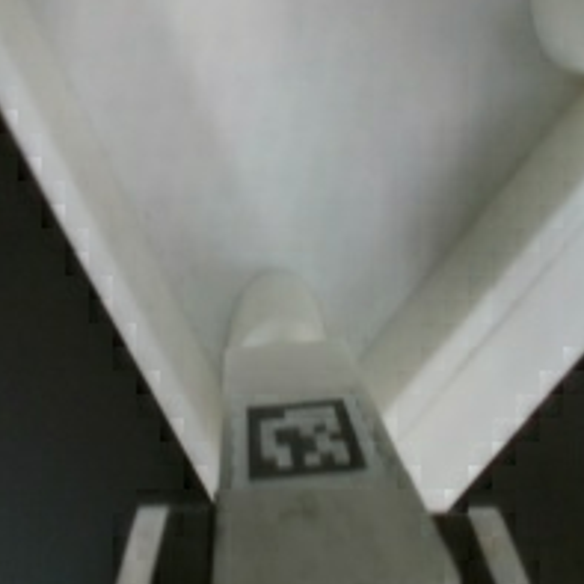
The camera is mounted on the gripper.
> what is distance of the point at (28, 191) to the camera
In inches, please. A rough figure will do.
approximately 6 in
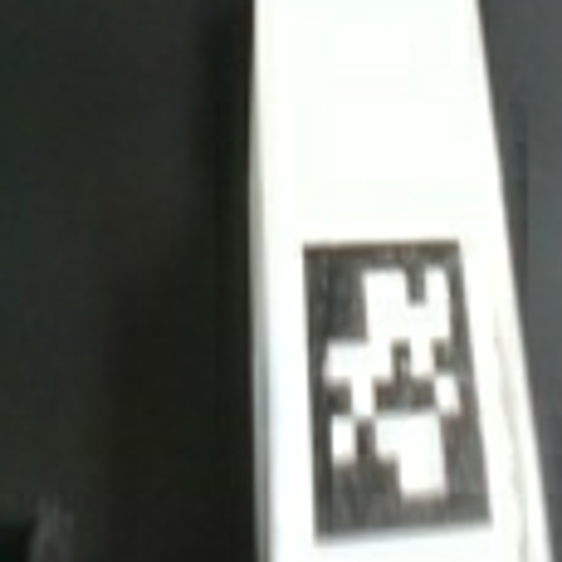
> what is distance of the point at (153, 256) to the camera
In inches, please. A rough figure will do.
approximately 5 in
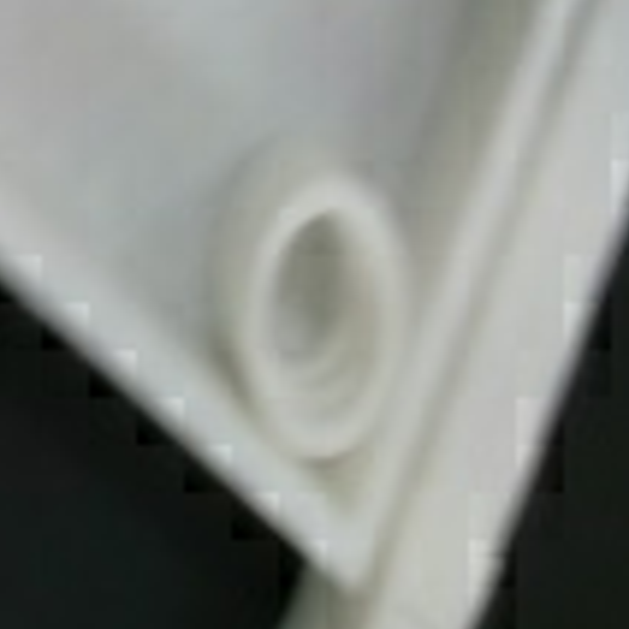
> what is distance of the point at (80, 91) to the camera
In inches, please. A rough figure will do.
approximately 7 in
